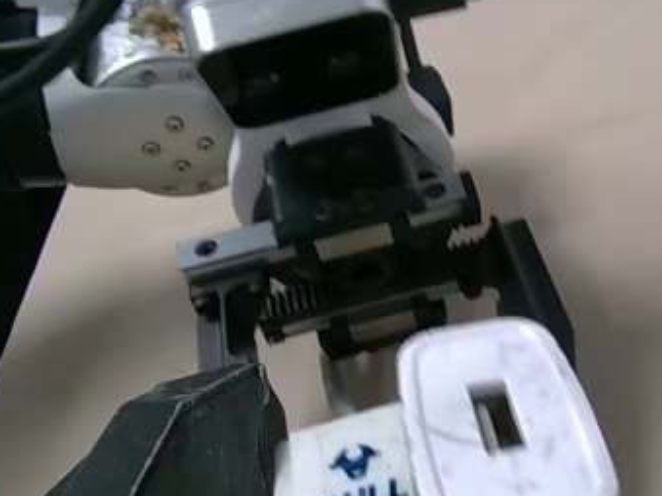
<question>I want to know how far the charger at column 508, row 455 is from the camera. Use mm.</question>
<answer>The depth is 97 mm.</answer>
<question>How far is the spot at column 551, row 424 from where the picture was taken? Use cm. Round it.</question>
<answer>10 cm or so.</answer>
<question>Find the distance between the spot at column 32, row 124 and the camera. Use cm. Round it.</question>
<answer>27 cm or so.</answer>
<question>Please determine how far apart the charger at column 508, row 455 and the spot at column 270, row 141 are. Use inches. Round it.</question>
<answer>Estimated: 5 in.</answer>
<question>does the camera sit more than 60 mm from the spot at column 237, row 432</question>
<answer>Yes</answer>
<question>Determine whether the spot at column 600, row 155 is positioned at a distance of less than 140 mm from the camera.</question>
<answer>No</answer>
